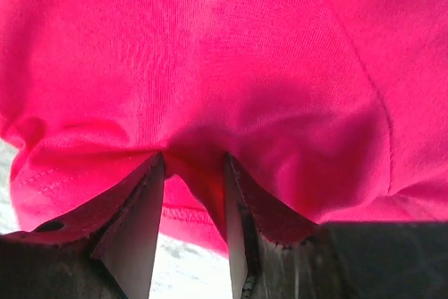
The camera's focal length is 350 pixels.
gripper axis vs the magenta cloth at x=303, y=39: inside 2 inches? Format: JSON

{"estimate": false}

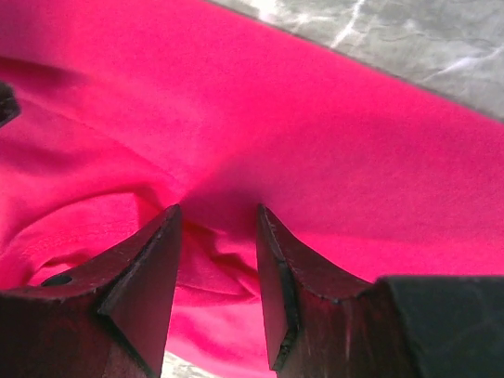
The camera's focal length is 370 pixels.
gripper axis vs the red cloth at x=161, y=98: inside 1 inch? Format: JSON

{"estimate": false}

